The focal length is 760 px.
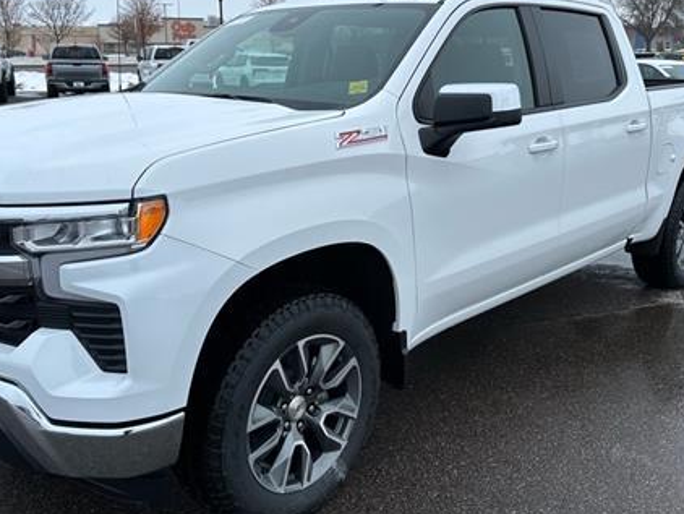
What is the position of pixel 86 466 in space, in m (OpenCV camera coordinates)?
(-0.72, 0.59, 2.15)

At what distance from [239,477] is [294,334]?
0.49 m

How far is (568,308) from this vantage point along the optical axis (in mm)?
5151

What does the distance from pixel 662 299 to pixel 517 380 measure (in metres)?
1.88

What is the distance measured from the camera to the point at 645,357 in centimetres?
433

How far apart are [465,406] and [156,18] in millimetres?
56404

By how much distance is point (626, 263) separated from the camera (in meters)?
6.27

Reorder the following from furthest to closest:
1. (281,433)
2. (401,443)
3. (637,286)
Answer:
(637,286)
(401,443)
(281,433)

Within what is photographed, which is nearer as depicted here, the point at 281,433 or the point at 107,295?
the point at 107,295

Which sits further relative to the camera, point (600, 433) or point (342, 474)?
point (600, 433)

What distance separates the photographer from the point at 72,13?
5732 cm

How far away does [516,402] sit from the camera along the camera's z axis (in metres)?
3.77

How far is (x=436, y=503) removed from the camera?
9.63 feet

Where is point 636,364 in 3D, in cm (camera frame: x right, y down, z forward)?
(163, 59, 424)

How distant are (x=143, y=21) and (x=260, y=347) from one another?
4953 cm

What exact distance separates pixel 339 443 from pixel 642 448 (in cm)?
141

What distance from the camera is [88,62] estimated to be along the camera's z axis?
23.2 meters

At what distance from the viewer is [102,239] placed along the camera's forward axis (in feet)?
6.73

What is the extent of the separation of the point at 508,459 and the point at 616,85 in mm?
2314

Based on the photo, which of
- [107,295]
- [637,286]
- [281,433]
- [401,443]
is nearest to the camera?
[107,295]

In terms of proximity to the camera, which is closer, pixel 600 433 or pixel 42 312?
pixel 42 312

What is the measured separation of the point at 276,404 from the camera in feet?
8.63

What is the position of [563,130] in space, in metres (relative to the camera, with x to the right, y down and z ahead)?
(1.09, -0.62, 3.72)
